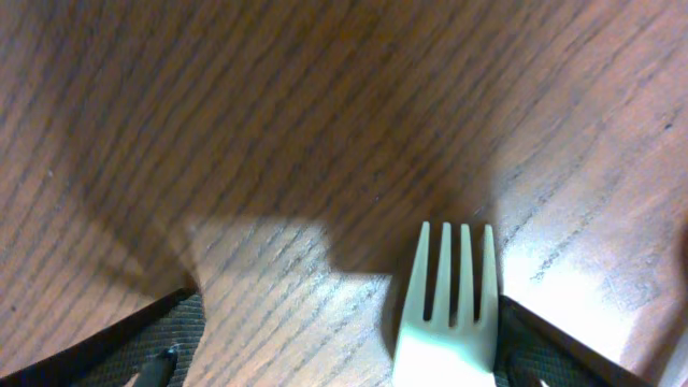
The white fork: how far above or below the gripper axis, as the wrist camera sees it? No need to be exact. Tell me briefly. Move 3 millimetres down.
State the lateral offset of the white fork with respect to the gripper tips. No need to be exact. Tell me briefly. I'd say 27 millimetres right.
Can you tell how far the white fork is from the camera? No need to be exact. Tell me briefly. I'd estimate 89 millimetres.
